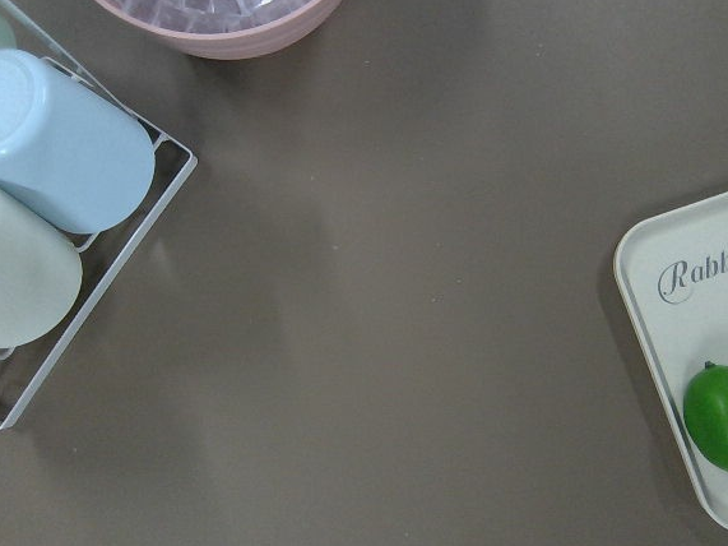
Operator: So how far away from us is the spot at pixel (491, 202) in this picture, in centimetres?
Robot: 42 centimetres
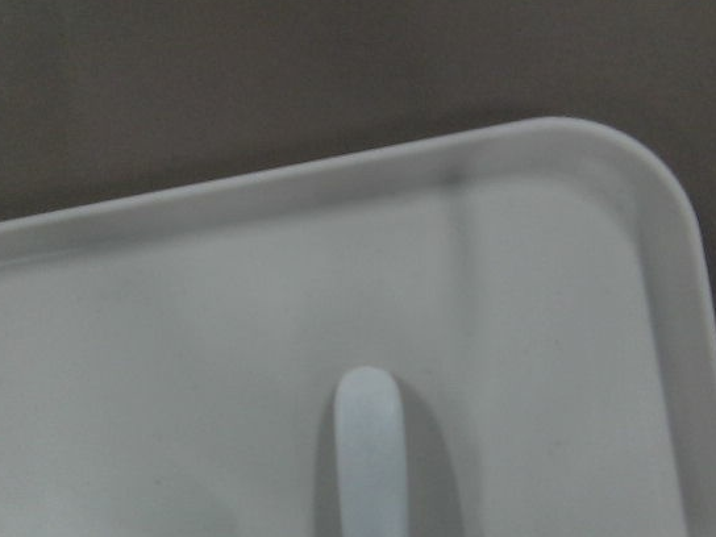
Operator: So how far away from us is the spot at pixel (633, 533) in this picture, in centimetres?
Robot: 16 centimetres
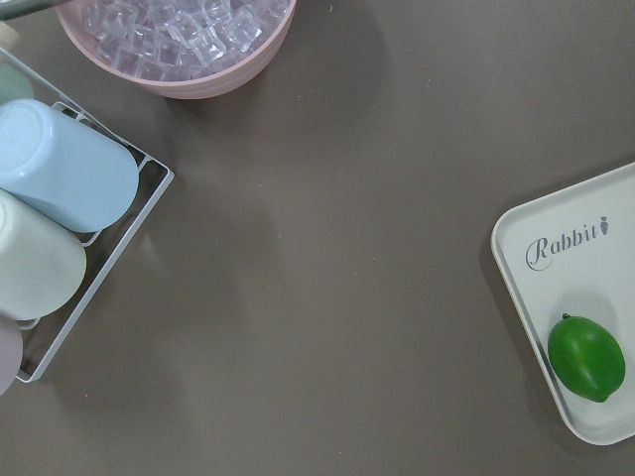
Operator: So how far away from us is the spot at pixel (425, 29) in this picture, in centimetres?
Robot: 46 centimetres
